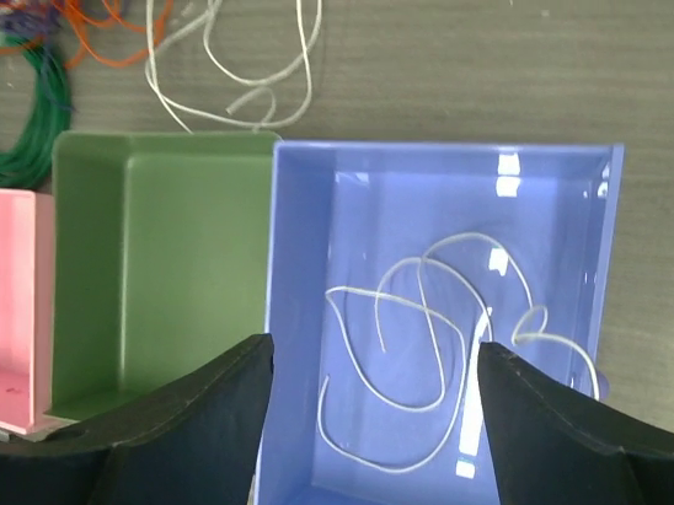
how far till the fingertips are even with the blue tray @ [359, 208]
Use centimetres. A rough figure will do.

16

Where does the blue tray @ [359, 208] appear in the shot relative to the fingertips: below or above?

above

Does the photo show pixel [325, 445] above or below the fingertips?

below

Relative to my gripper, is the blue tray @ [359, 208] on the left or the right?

left

